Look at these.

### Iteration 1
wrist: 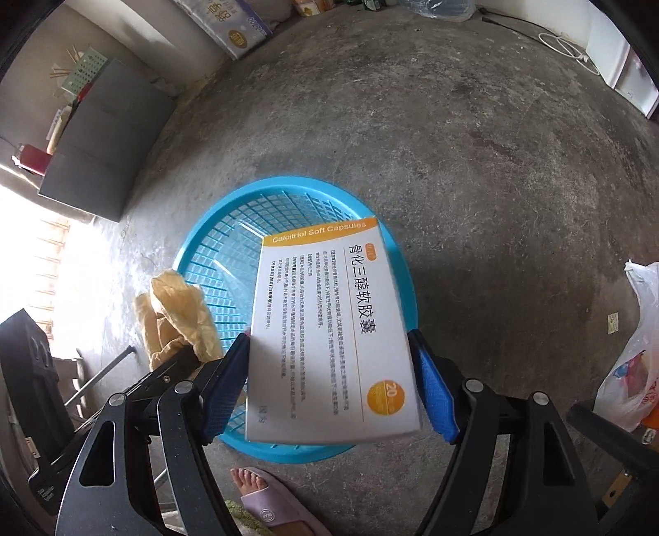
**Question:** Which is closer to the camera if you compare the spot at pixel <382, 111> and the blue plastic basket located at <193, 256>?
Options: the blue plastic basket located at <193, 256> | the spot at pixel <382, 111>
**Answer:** the blue plastic basket located at <193, 256>

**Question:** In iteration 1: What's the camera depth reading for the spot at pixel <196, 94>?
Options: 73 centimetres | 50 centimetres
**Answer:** 73 centimetres


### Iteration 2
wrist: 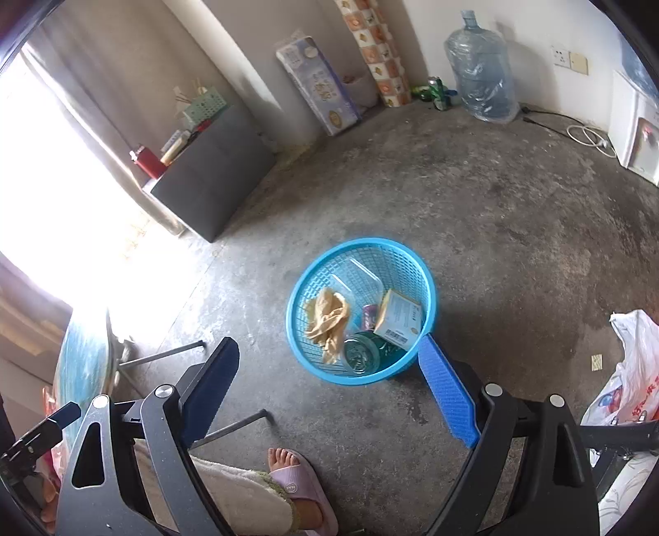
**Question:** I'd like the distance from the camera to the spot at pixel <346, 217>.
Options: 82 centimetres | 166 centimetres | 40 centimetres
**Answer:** 82 centimetres

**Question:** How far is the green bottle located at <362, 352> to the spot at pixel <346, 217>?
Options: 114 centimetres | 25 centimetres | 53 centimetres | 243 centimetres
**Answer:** 53 centimetres

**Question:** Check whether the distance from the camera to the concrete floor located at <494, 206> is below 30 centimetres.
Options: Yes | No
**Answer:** No

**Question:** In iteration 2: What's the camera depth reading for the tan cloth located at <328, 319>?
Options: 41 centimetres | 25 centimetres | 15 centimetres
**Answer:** 41 centimetres


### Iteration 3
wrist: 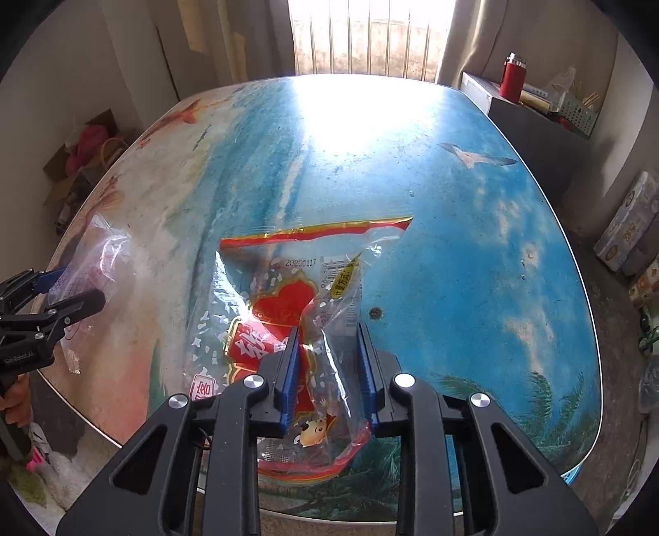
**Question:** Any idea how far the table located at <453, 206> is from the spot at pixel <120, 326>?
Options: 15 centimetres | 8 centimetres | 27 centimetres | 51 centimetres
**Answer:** 27 centimetres

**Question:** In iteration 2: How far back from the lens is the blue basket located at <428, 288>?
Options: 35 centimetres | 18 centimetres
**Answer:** 35 centimetres


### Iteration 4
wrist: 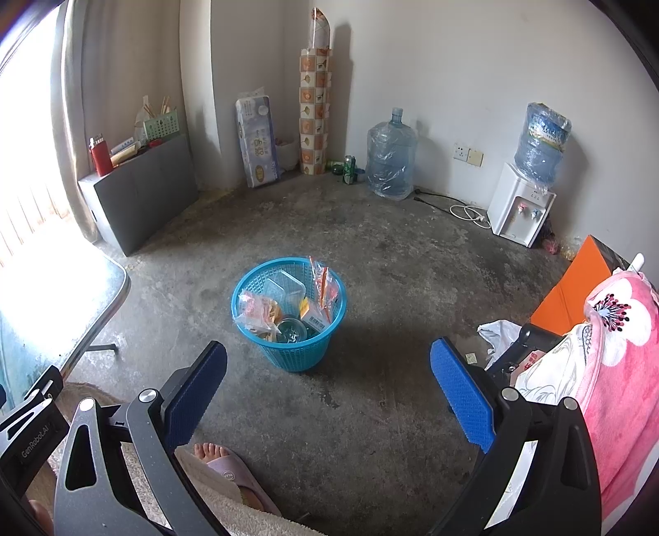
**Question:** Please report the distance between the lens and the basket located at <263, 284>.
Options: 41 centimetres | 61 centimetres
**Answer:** 61 centimetres

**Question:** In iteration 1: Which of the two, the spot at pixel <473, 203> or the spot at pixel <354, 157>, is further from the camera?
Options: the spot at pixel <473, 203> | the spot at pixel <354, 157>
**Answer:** the spot at pixel <354, 157>

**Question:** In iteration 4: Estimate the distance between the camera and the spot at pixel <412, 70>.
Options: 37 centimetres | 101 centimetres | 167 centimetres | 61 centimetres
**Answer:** 101 centimetres

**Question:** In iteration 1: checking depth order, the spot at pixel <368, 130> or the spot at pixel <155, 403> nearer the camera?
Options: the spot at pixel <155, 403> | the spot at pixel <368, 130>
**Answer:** the spot at pixel <155, 403>

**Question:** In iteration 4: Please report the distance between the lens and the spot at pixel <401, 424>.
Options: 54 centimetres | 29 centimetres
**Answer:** 54 centimetres

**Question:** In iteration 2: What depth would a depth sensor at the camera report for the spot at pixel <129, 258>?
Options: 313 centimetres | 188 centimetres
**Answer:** 188 centimetres

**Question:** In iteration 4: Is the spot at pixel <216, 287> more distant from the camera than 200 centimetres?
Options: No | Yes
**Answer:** No

